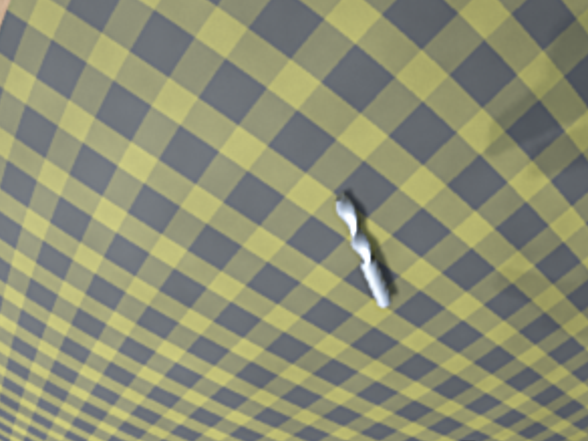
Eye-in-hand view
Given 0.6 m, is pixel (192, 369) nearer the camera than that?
Yes.

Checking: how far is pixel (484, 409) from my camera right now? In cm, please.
Looks like 30.4 cm.

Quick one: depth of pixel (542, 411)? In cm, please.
30.4 cm or so.

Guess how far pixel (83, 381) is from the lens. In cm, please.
32.3 cm from the camera.

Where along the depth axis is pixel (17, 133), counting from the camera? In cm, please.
20.8 cm, roughly.

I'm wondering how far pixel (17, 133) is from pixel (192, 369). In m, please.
About 0.189 m apart.

